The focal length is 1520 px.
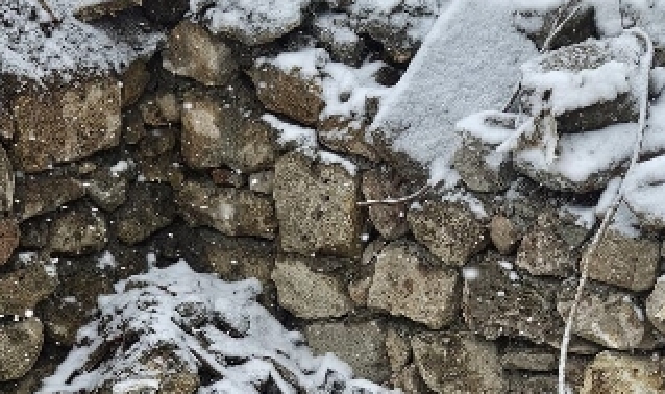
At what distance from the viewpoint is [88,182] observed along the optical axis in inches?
177

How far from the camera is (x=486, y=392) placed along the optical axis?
4161 millimetres

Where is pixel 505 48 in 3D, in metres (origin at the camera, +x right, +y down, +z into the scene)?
(0.48, -0.41, 4.28)

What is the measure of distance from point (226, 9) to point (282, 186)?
54 cm

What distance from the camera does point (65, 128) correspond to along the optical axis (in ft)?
14.5

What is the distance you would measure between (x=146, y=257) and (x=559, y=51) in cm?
143

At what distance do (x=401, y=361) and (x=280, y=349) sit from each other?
0.38m

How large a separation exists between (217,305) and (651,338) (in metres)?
1.29

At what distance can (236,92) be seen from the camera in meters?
4.55

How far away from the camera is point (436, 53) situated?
4250 mm

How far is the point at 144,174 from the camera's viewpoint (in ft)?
15.3

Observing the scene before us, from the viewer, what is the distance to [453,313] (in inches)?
164

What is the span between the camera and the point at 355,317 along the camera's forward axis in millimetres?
4397

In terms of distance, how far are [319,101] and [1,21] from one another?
96 centimetres

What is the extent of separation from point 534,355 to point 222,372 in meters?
0.85

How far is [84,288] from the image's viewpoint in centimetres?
449

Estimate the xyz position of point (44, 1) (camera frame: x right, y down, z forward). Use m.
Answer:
(-0.84, -0.57, 4.47)

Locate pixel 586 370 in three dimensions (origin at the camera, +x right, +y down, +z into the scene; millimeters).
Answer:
(670, 456, 3998)
